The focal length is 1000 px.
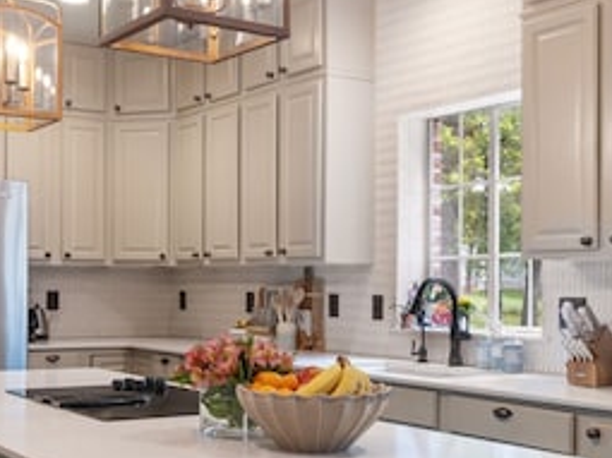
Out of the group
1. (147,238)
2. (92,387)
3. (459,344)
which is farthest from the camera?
(147,238)

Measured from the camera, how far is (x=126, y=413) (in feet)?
8.68

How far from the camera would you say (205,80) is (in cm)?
573

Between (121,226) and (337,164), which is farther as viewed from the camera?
(121,226)

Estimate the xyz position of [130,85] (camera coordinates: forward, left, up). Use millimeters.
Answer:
(6083, 1067, 870)

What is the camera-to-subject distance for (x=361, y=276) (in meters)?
4.99

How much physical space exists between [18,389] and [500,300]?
7.16ft

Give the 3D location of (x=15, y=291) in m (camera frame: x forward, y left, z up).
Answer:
(5.09, 1.50, -0.32)

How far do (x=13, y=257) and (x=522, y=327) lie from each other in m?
2.57

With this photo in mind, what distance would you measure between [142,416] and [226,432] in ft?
1.36

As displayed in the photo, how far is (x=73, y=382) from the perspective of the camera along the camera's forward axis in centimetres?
342

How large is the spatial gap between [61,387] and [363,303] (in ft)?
6.72

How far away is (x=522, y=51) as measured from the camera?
3868 mm

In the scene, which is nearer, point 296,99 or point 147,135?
point 296,99

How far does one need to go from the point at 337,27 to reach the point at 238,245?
127cm

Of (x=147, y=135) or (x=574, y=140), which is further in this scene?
(x=147, y=135)

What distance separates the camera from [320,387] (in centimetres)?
208

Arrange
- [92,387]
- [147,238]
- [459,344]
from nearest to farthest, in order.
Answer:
[92,387], [459,344], [147,238]

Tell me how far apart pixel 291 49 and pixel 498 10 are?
112 cm

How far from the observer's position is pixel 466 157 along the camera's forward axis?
4.64 metres

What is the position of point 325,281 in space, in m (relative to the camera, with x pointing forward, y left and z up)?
(5.23, -0.10, -0.28)

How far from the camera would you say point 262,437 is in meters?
2.30

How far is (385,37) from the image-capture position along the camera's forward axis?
490 centimetres
